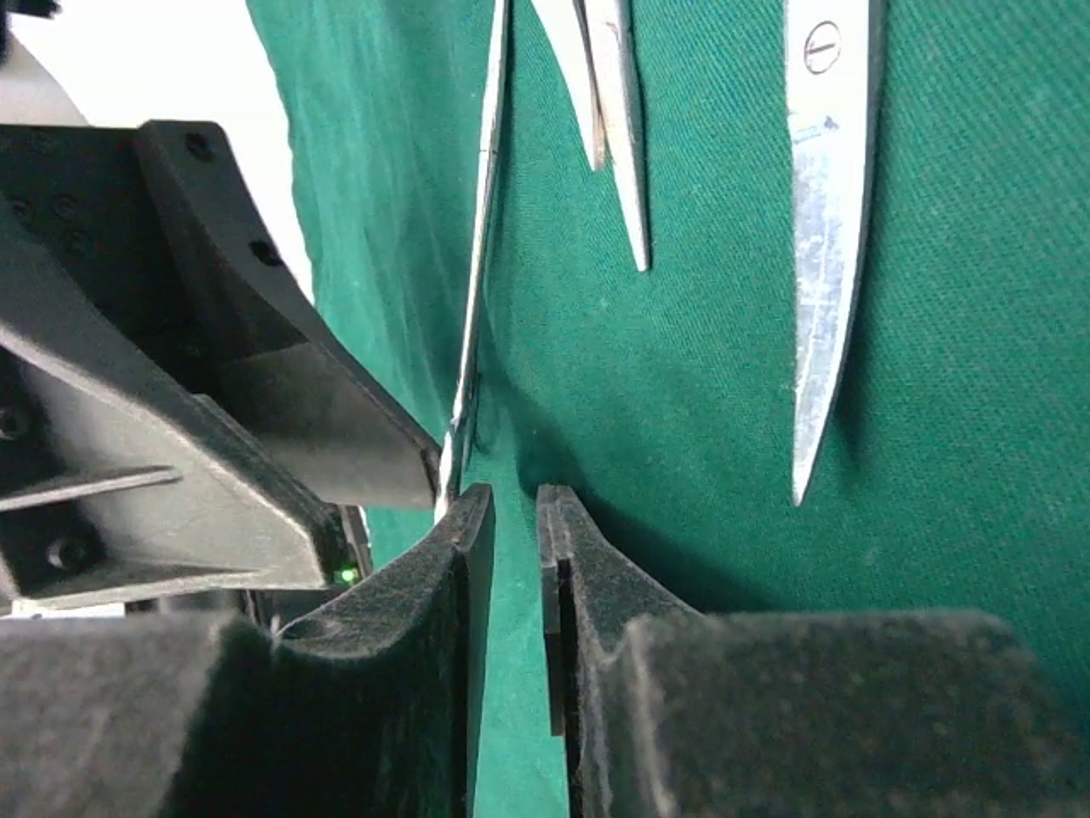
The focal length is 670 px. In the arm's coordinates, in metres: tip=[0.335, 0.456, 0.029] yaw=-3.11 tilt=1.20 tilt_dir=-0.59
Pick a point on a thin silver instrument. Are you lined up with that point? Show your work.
Thin silver instrument: pixel (835, 34)
Spot straight below the gripper: (517, 494)
Gap right in the picture: about 0.071 m
Gap up in the picture: about 0.078 m
Picture right, in the arm's axes = (cos(yaw), sin(yaw)) = (cos(-3.11), sin(-3.11)) = (-1.000, -0.032)
Picture up, in the arm's axes = (-sin(yaw), cos(yaw)) = (0.032, -1.000)
Move = gap right * picture right + gap up * picture up = 0.071 * (-1.000, -0.032) + 0.078 * (0.032, -1.000) = (-0.069, -0.080) m
Goal = tip + move = (0.335, 0.456) + (-0.069, -0.080) = (0.266, 0.376) m
Distance to move = sqrt((-0.069)^2 + (-0.080)^2) = 0.106 m
Lined up (within 0.02 m)? 0.106 >= 0.02, so no
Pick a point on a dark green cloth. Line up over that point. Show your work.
Dark green cloth: pixel (634, 387)
Spot straight below the gripper: (517, 494)
Gap right in the picture: about 0.035 m
Gap up in the picture: about 0.032 m
Picture right, in the arm's axes = (cos(yaw), sin(yaw)) = (cos(-3.11), sin(-3.11)) = (-1.000, -0.032)
Picture up, in the arm's axes = (-sin(yaw), cos(yaw)) = (0.032, -1.000)
Move = gap right * picture right + gap up * picture up = 0.035 * (-1.000, -0.032) + 0.032 * (0.032, -1.000) = (-0.034, -0.033) m
Goal = tip + move = (0.335, 0.456) + (-0.034, -0.033) = (0.301, 0.423) m
Distance to move = sqrt((-0.034)^2 + (-0.033)^2) = 0.047 m
Lined up to begin with (within 0.02 m)? 0.047 >= 0.02, so no
